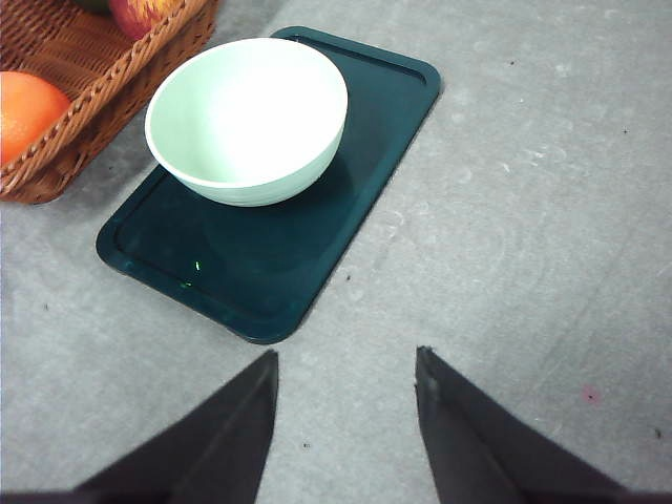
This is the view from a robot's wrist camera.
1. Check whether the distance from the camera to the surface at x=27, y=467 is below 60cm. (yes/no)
Yes
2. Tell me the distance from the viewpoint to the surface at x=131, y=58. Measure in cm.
About 34.5cm
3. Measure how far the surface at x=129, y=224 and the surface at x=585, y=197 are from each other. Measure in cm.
About 32.4cm
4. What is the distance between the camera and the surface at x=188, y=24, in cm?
About 39.5cm
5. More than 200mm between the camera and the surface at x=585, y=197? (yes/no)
Yes
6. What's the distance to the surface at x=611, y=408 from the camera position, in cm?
About 26.7cm
